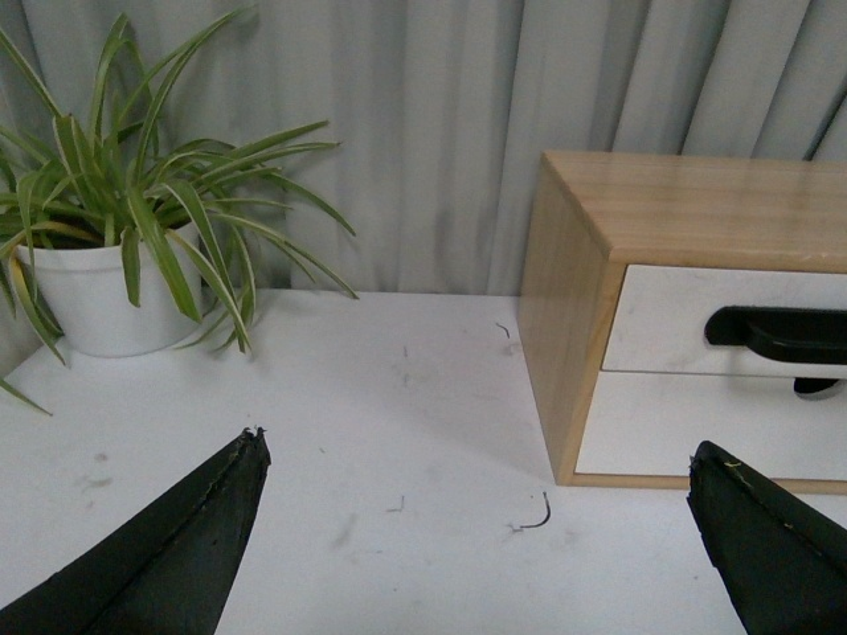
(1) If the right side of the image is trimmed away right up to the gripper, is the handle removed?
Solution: yes
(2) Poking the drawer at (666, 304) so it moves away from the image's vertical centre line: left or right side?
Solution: left
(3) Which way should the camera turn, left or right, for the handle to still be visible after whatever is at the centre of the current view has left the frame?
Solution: right
